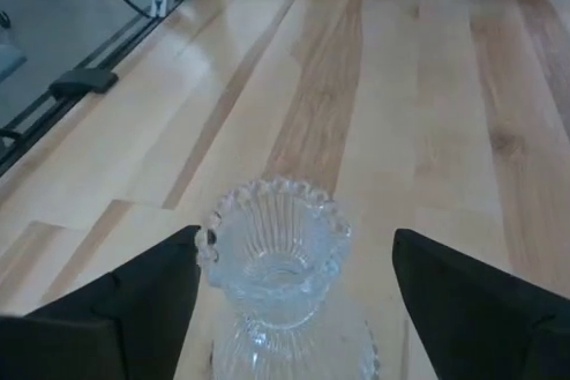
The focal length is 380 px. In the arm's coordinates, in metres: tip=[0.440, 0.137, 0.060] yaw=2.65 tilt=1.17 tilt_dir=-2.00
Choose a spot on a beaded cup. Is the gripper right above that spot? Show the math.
Beaded cup: pixel (275, 240)
Spot straight below the gripper: (299, 241)
Offset right in the picture ~ -0.007 m
Offset up in the picture ~ 0.001 m
Picture right, in the arm's axes = (cos(yaw), sin(yaw)) = (cos(2.65), sin(2.65)) = (-0.882, 0.472)
Picture up, in the arm's axes = (-sin(yaw), cos(yaw)) = (-0.472, -0.882)
Move = offset right * picture right + offset up * picture up = -0.007 * (-0.882, 0.472) + 0.001 * (-0.472, -0.882) = (0.006, -0.004) m
New position = tip + move = (0.440, 0.137) + (0.006, -0.004) = (0.446, 0.133) m
Length of the move = sqrt(0.006**2 + (-0.004)**2) = 0.007 m
Lined up (within 0.02 m)? 0.007 < 0.02, so yes
